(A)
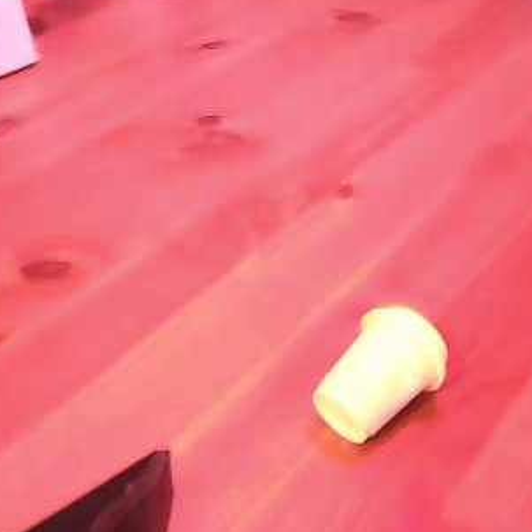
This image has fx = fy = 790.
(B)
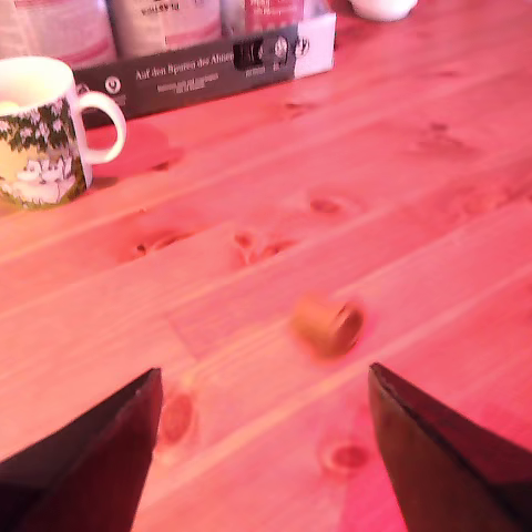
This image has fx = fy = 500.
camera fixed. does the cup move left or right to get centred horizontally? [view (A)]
left
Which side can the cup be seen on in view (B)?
left
